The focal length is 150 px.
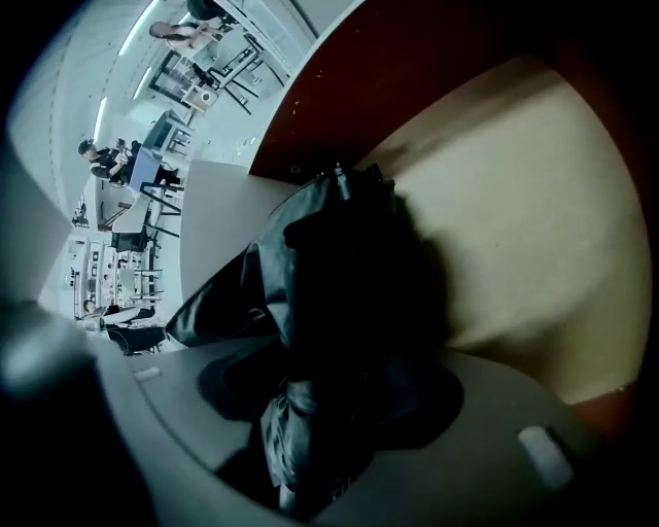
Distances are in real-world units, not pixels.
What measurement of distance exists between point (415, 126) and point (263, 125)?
1480 mm

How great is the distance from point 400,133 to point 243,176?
6.08 inches

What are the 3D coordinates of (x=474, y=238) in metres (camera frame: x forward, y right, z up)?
(0.085, 0.099, 0.014)

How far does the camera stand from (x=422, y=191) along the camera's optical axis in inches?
4.32

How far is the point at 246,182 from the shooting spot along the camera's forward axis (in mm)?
134

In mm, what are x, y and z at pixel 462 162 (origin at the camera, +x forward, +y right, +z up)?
(81, 96, 70)

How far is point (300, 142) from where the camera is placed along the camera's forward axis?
0.375 ft

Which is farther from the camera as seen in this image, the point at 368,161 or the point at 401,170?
the point at 368,161

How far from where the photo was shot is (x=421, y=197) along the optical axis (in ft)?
0.365

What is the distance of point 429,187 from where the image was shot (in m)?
0.104

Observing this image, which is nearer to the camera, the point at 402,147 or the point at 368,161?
the point at 402,147

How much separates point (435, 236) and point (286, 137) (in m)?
0.150

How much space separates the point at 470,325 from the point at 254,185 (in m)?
0.226

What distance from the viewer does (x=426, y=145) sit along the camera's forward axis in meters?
0.099

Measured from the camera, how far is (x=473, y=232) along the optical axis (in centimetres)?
8.5

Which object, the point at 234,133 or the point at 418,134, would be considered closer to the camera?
the point at 418,134

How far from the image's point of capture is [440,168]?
9.5cm

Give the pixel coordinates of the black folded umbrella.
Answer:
(339,277)
